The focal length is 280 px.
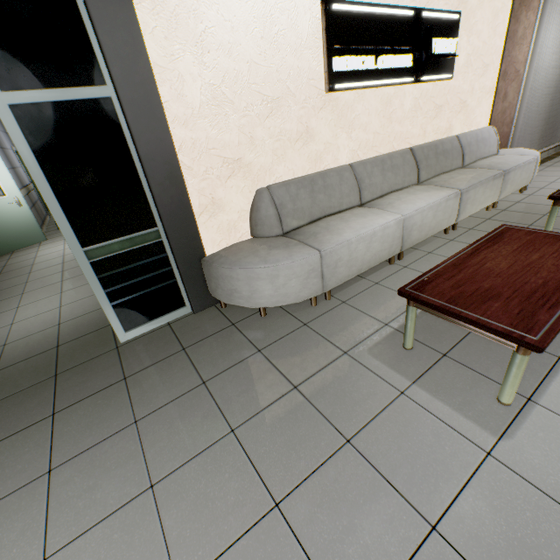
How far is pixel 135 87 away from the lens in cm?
209

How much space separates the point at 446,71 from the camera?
157 inches

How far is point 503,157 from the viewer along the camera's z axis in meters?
4.70

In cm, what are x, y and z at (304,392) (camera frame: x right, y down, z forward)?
(17, 78, 194)

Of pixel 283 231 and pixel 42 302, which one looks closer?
pixel 283 231

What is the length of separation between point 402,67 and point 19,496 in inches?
207

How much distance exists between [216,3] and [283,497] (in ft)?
11.3

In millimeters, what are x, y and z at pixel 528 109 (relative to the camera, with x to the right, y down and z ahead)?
(5036, -3443, 5664)

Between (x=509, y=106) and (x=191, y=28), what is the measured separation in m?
6.24

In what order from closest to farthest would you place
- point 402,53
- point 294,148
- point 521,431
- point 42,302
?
point 521,431
point 294,148
point 402,53
point 42,302

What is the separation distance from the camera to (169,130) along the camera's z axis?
2311 mm

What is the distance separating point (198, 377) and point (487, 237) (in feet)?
8.91

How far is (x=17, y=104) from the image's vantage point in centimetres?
185

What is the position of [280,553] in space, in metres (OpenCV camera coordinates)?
(0.00, 1.20, 1.23)

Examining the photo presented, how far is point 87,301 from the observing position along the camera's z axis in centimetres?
361

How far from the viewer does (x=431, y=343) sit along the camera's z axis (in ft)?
7.12

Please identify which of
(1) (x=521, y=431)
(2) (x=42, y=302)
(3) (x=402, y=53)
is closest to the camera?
(1) (x=521, y=431)

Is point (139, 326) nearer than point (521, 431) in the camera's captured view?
No

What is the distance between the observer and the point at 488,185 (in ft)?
13.1

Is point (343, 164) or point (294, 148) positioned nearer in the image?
point (294, 148)

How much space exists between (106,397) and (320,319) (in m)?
1.85

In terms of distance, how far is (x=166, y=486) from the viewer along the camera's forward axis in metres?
1.53

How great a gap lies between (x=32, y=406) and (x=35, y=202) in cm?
862
